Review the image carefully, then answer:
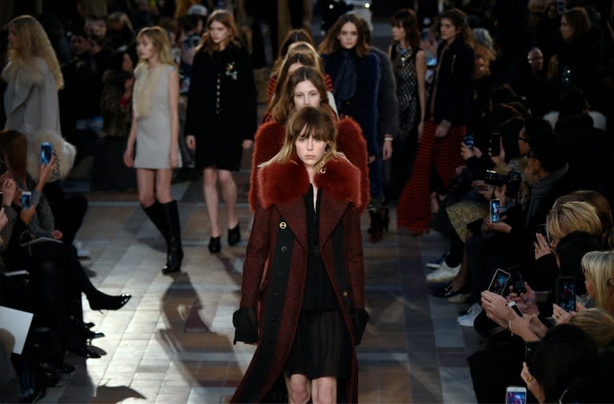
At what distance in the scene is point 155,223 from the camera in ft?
63.0

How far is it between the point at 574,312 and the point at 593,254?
29cm

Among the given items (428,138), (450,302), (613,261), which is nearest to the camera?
(613,261)

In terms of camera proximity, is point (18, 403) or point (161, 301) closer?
point (18, 403)

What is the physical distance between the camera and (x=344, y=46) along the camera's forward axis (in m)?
18.9

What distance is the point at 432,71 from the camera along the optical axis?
2516 cm

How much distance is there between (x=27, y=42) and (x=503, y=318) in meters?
8.28

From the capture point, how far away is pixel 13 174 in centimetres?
1584

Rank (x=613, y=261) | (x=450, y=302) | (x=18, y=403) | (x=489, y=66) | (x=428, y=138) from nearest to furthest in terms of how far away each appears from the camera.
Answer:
(x=613, y=261) < (x=18, y=403) < (x=450, y=302) < (x=428, y=138) < (x=489, y=66)

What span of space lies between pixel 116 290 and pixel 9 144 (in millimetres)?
2656

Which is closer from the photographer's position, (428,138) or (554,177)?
(554,177)

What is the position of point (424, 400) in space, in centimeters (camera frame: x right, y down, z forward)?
(72, 122, 1392)

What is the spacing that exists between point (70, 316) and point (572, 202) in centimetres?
405

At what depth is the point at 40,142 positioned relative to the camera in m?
18.9

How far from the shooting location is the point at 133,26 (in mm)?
34000

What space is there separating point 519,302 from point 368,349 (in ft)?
10.6

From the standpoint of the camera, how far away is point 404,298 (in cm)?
1775

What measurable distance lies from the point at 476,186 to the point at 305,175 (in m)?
5.92

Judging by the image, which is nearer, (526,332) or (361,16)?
(526,332)

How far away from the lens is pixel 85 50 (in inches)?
1017

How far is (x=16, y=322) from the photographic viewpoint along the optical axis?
42.5 feet

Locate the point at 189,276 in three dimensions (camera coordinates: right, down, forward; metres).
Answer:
(-0.96, 0.61, 18.70)

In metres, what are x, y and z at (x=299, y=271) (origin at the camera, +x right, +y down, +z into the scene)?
(-0.04, 0.35, 11.36)
